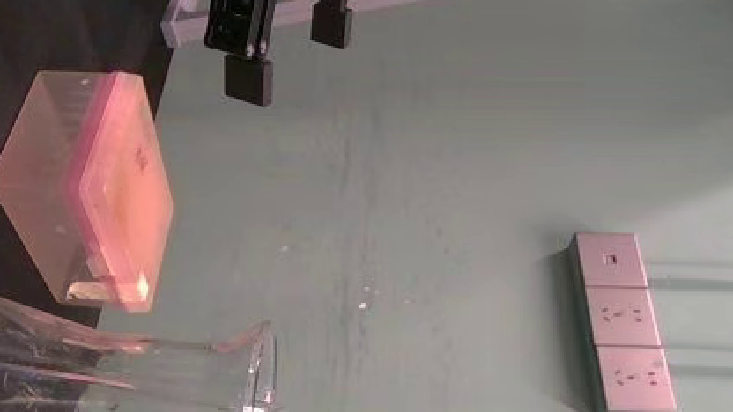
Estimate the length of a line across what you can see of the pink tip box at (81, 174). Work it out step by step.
Actual span ≈ 13.0 cm
Edge pixels: (81, 73), (81, 303)
Span in the image = 303 − 73 = 230 px
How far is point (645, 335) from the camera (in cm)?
84.6
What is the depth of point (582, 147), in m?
1.047
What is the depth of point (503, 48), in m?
1.150
